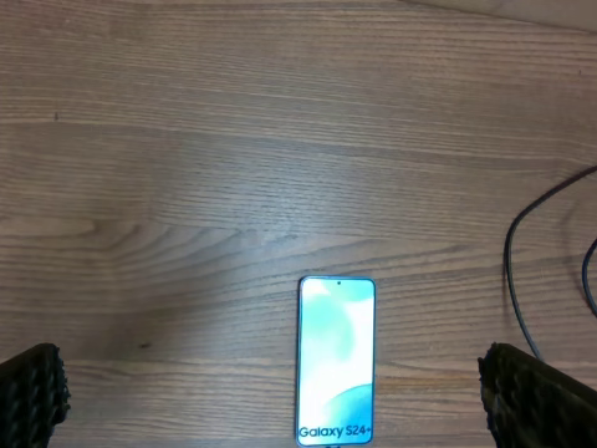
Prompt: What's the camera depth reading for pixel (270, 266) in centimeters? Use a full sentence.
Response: Seen from the camera, pixel (270, 266) lies at a depth of 38.3 cm.

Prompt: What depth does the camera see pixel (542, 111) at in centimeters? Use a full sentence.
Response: The distance between the lens and pixel (542, 111) is 47.2 cm.

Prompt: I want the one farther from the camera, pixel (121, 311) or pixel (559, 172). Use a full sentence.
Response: Of the two, pixel (121, 311) and pixel (559, 172), the farther is pixel (559, 172).

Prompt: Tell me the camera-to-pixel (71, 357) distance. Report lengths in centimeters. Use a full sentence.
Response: Relative to the camera, pixel (71, 357) sits at a depth of 33.3 cm.

